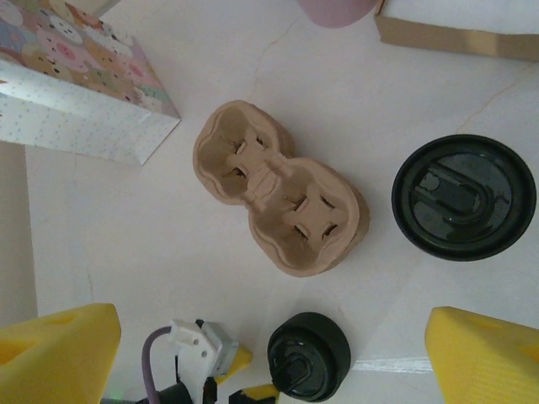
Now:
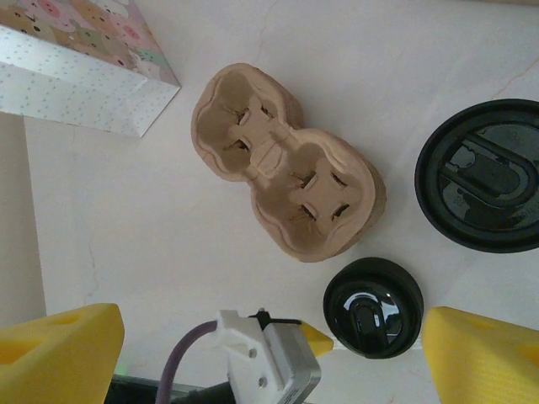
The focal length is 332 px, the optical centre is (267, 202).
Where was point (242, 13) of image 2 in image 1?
[237, 55]
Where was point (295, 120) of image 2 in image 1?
[287, 150]
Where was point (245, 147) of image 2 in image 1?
[242, 174]
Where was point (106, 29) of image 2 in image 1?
[114, 68]
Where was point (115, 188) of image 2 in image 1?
[115, 213]
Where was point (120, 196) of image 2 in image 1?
[119, 221]
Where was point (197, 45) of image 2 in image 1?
[196, 82]
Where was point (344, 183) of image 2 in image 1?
[332, 205]
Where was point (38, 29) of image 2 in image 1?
[57, 71]
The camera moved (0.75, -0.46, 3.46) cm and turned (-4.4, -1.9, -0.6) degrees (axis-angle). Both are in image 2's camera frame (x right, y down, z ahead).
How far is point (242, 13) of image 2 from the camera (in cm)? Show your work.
In image 1: (237, 55)
Lens distortion: small
Corrected for the turn = (237, 55) rotated by (4.4, 1.9, 0.6) degrees = (249, 24)
Parallax in y = 24 - 13 = 11 px
Pixels from centre = 24 - 202 = -178 px
Depth = (focal length * move down - pixels from centre * move ahead) / parallax = (332 * (-0.46) - (-178) * 3.46) / 11 = (-152.72 - (-615.88)) / 11 = 463.16 / 11 = 42.1 cm
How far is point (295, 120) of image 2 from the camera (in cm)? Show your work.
In image 1: (287, 150)
Lens distortion: small
Corrected for the turn = (287, 150) rotated by (4.4, 1.9, 0.6) degrees = (299, 124)
Parallax in x = 299 - 295 = 4 px, too small to triangulate
Depth: about 31.2 cm
